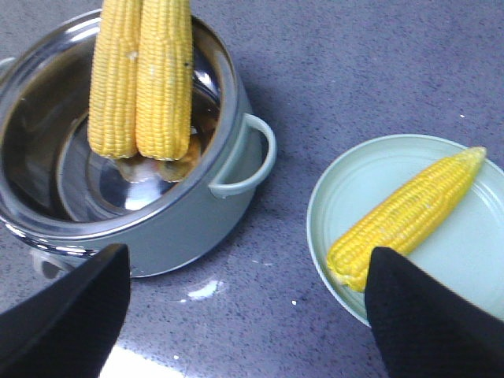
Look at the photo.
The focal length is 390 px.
**Question:** Will the fingertips go beyond the pot located at (71, 202) if the gripper is pushed forward 610 mm? True or false?
**Answer:** true

**Question:** Right or left — which way should the gripper go to back away from the corn located at (399, 224)?
**Answer:** left

**Question:** The pot located at (71, 202) is where the green plate located at (462, 255) has to end up. Which way does it move, left or right?
**Answer:** left

**Question:** Is the gripper's fingertip position past the green plate located at (462, 255) after moving 300 mm forward? True or false?
**Answer:** true

